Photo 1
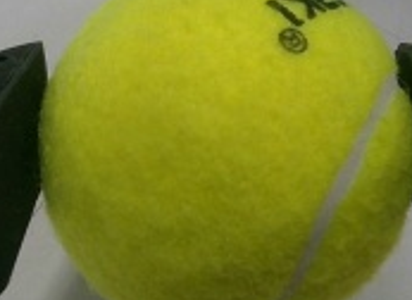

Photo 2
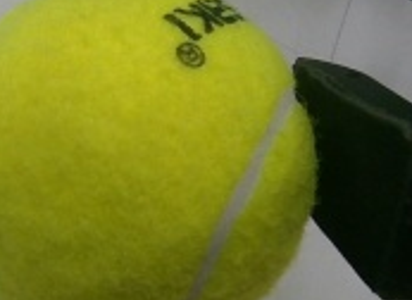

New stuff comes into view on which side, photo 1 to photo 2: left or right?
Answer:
right
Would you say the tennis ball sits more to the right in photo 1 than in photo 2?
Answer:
yes
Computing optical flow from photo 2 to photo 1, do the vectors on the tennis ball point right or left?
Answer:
right
